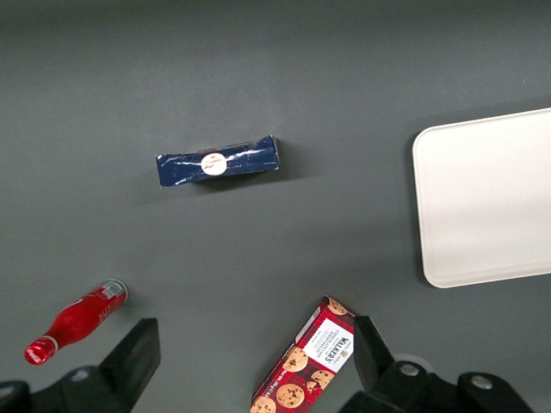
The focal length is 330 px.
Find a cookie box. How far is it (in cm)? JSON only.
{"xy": [312, 361], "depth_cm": 47.7}
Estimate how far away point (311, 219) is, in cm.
50.2
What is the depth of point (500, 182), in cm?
48.7
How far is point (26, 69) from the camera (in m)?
0.46
